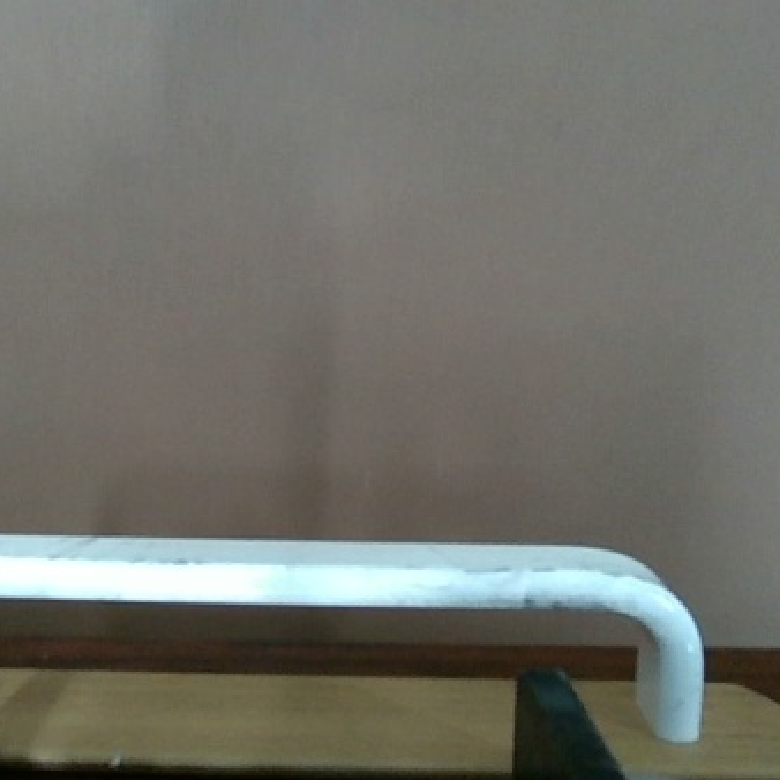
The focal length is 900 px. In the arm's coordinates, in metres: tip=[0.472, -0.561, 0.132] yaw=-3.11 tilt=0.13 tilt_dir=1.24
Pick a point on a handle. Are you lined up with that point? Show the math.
Handle: pixel (220, 589)
Going straight down, the gripper lands at: (251, 717)
Error right in the picture ≈ -0.004 m
Error up in the picture ≈ 0.024 m
Picture right, in the arm's axes = (cos(yaw), sin(yaw)) = (cos(-3.11), sin(-3.11)) = (-1.000, -0.032)
Picture up, in the arm's axes = (-sin(yaw), cos(yaw)) = (0.032, -1.000)
Move = error right · picture right + error up · picture up = -0.004 · (-1.000, -0.032) + 0.024 · (0.032, -1.000) = (0.005, -0.024) m
Target = tip + move = (0.472, -0.561) + (0.005, -0.024) = (0.477, -0.585) m
Distance to move = √(0.005² + (-0.024)²) = 0.025 m
Lined up (within 0.02 m)? 0.025 ≥ 0.02, so no
